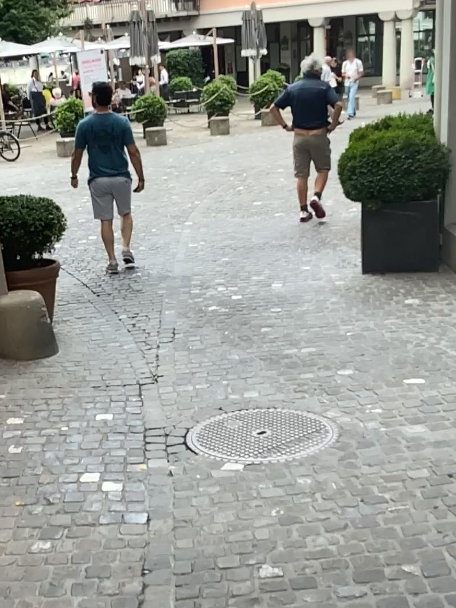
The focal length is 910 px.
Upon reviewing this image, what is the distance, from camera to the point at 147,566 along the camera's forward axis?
3.20m

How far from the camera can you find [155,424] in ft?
15.1

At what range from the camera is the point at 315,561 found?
125 inches

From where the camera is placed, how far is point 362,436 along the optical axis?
14.1ft

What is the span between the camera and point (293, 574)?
309 cm
